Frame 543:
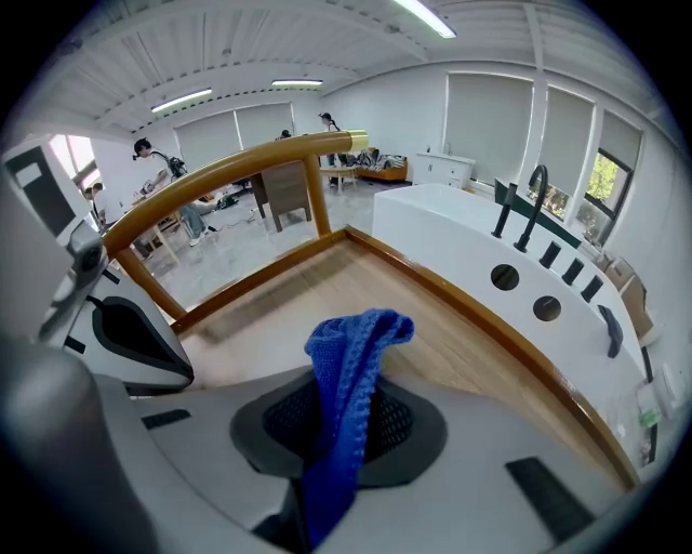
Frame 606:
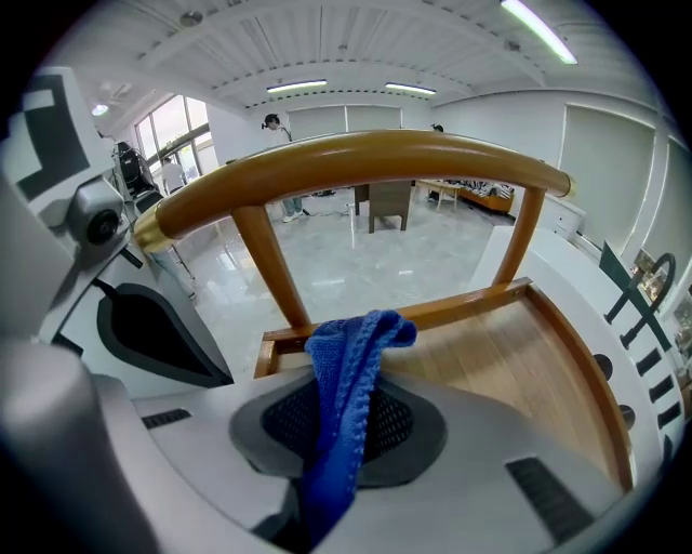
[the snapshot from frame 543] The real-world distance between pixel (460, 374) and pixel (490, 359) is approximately 3.3 cm.
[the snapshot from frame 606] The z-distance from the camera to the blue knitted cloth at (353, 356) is 7.9 cm.
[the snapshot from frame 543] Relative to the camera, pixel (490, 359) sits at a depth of 10.1 cm.
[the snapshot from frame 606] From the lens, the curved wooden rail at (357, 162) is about 7.0 cm away.
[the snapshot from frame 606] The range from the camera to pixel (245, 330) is 93.6 cm.
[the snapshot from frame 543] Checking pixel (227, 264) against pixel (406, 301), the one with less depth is pixel (406, 301).
